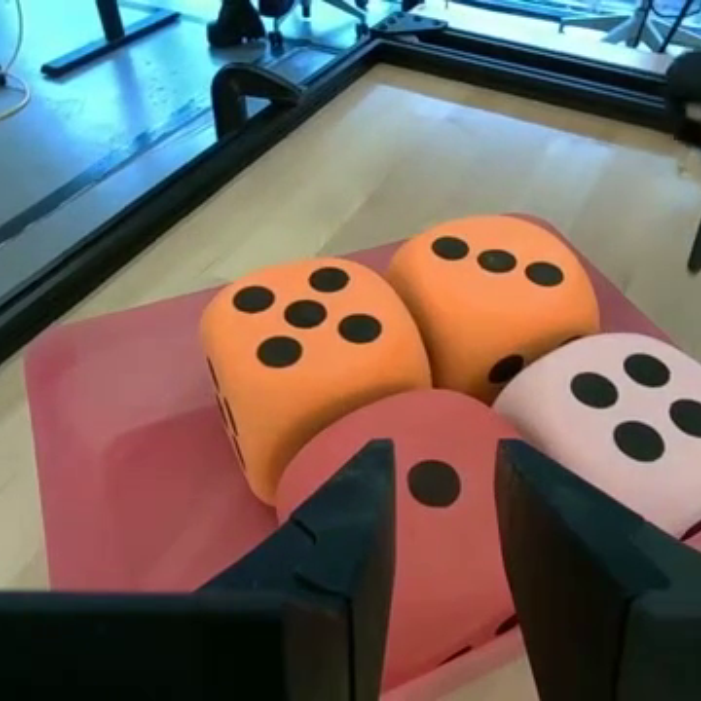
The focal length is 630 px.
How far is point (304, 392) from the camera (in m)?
0.231
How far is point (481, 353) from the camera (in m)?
0.253
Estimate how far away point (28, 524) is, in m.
0.283
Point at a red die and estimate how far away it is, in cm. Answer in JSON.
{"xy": [413, 485], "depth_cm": 20.6}
